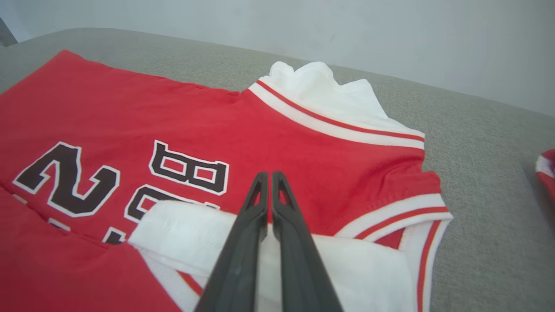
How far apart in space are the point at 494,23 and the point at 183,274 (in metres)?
0.571

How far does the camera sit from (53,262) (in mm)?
107

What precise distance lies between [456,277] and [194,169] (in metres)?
0.176

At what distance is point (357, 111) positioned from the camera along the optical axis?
198 millimetres

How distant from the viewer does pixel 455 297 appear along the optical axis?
10.9 centimetres

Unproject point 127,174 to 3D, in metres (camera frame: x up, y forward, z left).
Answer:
(-0.001, 0.148, 0.107)

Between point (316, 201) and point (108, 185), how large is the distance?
5.58 inches

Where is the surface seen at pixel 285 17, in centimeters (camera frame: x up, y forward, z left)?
(33.3, 44.8, -1.5)

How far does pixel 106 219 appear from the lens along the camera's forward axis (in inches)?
5.05

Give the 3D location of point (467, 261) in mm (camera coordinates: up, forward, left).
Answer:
(-53, 121, -112)

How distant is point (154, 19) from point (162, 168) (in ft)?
1.974

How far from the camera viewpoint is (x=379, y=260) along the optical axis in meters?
0.106

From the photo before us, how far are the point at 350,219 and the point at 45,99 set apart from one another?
30.0 centimetres

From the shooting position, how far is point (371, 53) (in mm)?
437

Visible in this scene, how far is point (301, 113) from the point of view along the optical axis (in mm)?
173

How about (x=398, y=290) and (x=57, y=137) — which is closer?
(x=398, y=290)

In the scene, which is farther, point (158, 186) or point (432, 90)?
point (432, 90)

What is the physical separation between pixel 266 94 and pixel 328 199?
10.8 cm

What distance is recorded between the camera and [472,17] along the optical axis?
1.132 ft

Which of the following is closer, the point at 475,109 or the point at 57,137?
the point at 57,137

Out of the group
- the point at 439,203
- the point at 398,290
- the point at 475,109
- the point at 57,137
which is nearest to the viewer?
the point at 398,290

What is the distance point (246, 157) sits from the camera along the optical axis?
15.8 cm

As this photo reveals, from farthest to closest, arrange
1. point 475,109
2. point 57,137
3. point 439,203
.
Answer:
1. point 475,109
2. point 57,137
3. point 439,203
